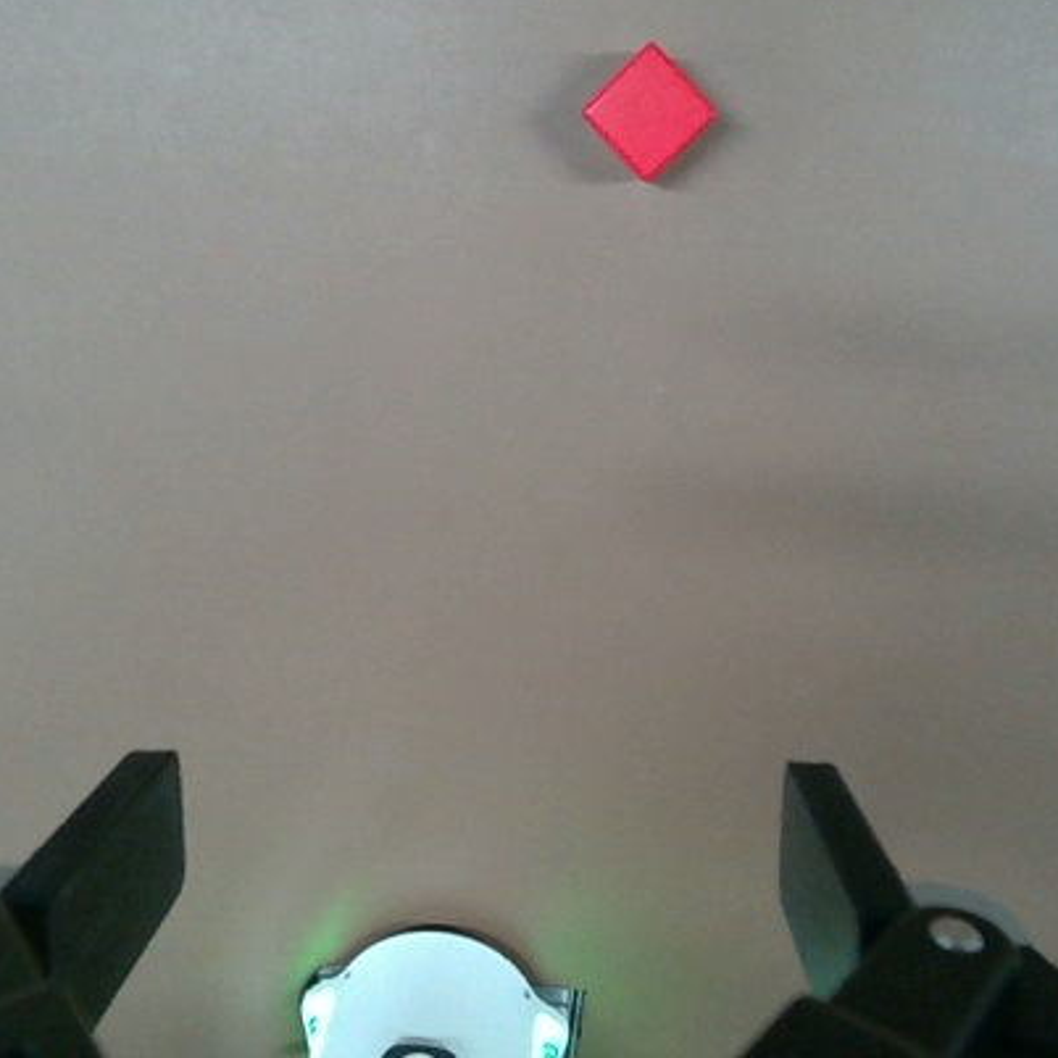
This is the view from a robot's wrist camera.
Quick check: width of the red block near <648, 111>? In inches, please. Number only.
1.9
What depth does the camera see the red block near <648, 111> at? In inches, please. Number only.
20.1
